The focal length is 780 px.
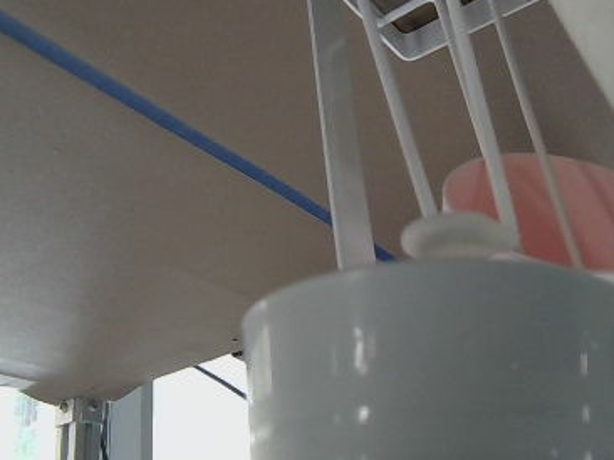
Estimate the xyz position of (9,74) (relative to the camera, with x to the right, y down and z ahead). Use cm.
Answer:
(-12.6, -6.6, 34.5)

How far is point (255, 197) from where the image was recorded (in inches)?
17.71

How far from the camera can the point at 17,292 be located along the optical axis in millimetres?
544

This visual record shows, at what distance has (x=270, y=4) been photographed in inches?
12.38

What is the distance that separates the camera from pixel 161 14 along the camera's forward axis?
1.041ft

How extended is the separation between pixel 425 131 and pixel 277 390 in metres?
0.309

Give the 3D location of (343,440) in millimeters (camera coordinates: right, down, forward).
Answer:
(5, 27, 98)

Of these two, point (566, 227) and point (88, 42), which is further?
point (88, 42)

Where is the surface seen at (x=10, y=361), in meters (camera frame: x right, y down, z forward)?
(-0.244, 0.109, 0.665)

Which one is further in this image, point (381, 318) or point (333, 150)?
point (333, 150)

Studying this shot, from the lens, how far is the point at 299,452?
0.337 feet

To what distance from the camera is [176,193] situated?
1.451 feet

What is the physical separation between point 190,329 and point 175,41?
1.115 feet

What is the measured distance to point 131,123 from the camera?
14.98 inches

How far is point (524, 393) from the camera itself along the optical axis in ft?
0.310

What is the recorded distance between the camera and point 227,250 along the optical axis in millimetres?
509

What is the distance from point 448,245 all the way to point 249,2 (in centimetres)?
19.2

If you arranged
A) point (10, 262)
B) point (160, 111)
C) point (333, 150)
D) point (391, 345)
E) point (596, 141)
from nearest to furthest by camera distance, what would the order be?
1. point (391, 345)
2. point (333, 150)
3. point (160, 111)
4. point (596, 141)
5. point (10, 262)

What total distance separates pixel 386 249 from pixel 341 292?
42.5 centimetres

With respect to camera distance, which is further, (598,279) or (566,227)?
(566,227)

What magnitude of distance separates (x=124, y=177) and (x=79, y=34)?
0.362 feet

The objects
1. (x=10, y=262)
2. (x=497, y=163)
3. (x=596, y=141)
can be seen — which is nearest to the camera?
(x=497, y=163)
